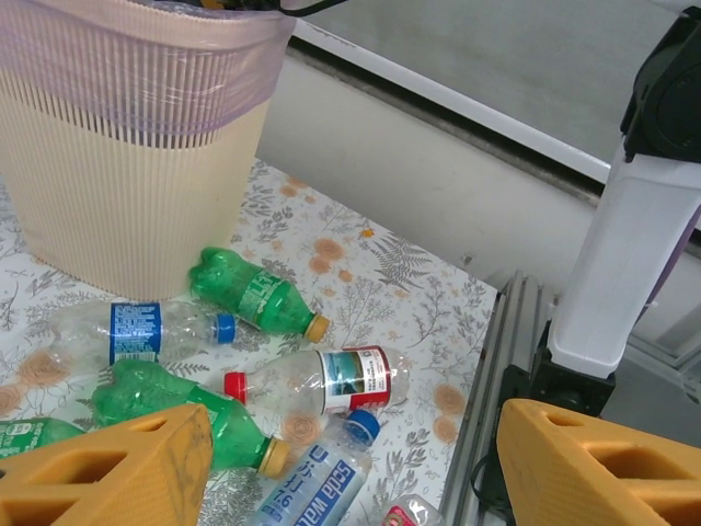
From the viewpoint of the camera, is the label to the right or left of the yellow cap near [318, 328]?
Left
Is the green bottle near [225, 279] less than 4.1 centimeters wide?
No
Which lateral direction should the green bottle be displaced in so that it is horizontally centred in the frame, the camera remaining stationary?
Right
